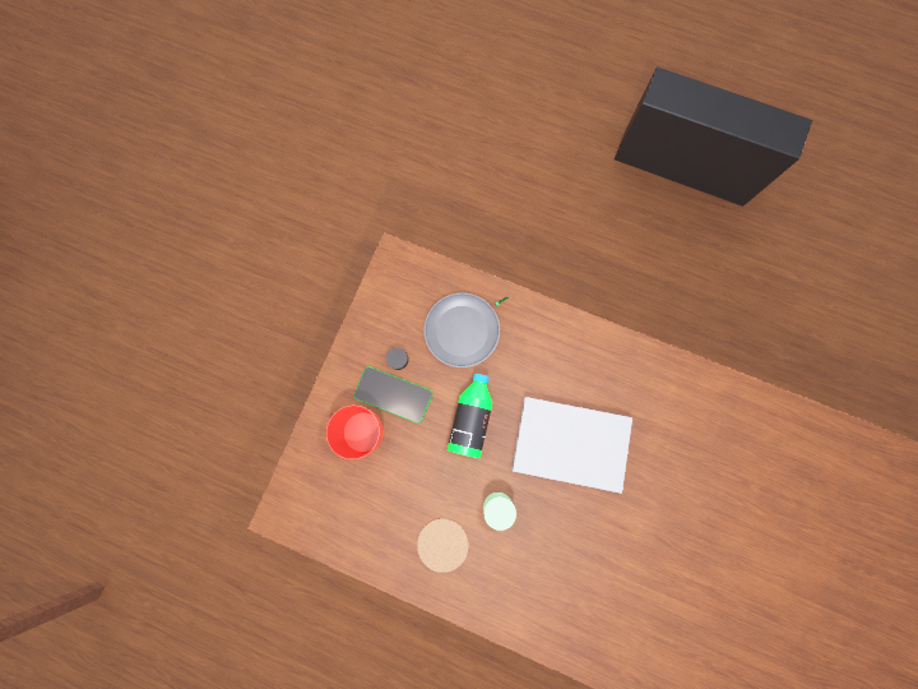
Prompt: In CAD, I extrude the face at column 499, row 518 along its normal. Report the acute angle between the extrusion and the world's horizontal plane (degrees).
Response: 90

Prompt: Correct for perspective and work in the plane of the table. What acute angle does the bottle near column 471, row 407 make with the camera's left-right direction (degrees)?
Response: 77

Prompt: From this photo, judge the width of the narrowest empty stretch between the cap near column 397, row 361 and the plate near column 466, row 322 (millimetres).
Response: 45

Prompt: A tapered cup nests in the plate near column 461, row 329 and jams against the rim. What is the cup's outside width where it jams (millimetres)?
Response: 149

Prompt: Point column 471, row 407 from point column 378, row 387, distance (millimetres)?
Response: 202

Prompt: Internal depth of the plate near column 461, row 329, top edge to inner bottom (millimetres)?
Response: 14

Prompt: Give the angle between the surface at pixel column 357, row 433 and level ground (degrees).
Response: 0

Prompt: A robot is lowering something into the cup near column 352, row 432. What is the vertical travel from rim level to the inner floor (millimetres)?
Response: 91

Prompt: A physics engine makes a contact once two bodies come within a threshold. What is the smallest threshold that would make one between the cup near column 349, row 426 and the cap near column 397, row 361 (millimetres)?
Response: 95

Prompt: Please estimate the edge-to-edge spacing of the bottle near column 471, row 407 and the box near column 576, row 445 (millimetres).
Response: 61

